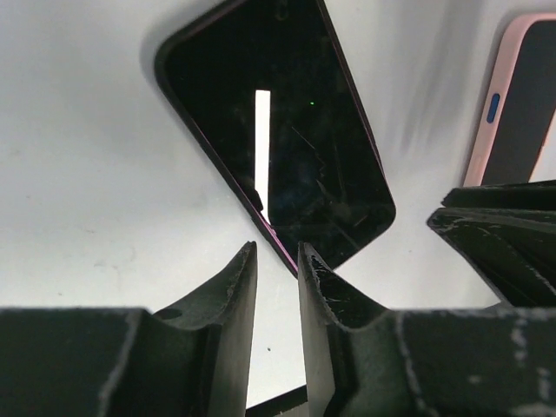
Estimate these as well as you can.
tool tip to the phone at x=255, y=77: 75 mm
